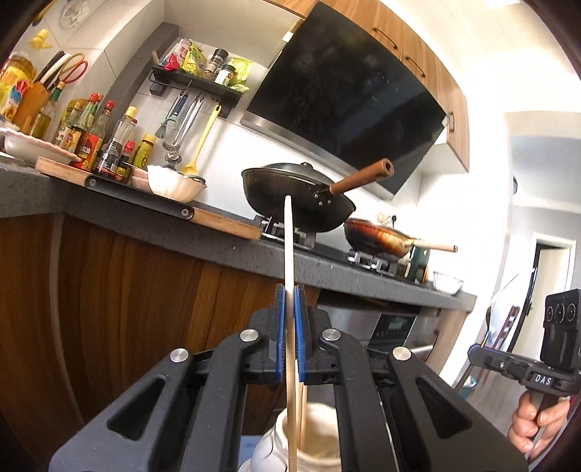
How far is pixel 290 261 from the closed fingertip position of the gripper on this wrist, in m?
0.021

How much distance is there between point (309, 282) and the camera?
358 mm

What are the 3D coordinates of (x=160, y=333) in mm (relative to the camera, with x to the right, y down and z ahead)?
(-204, 152, 293)

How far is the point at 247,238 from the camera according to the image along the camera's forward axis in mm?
306

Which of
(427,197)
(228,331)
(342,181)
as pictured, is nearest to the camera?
(228,331)

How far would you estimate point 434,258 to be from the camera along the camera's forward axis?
113.9 centimetres

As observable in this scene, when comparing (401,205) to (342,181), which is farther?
(401,205)

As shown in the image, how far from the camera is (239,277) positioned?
0.337 m

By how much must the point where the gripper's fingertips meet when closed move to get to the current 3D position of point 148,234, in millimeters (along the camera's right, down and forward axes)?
(-181, -39, 120)

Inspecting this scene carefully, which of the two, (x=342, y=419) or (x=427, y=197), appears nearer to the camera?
(x=342, y=419)

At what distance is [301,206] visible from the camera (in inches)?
21.59

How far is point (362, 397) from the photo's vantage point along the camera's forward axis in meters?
0.049

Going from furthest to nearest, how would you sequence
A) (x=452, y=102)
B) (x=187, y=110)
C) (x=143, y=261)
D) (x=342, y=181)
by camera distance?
1. (x=452, y=102)
2. (x=187, y=110)
3. (x=342, y=181)
4. (x=143, y=261)

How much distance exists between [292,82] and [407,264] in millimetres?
1016

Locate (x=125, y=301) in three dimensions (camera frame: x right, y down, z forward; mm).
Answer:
(-246, 96, 265)

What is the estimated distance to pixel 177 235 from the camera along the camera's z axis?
26.7 centimetres

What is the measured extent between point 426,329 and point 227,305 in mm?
697

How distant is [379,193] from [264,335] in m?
1.205

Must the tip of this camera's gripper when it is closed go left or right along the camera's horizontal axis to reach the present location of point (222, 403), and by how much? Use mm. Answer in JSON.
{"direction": "left", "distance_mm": 18}

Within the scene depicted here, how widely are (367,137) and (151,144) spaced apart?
900 millimetres

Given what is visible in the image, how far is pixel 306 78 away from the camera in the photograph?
0.706 metres

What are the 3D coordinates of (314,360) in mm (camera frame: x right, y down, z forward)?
(9, 44, 71)

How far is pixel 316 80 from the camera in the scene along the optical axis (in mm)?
715

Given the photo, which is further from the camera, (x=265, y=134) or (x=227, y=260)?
(x=265, y=134)

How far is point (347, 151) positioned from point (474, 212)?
0.833 meters

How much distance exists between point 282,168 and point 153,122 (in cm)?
60.0

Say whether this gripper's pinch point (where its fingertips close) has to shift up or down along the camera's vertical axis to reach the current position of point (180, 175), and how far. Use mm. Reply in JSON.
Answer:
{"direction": "up", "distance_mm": 166}
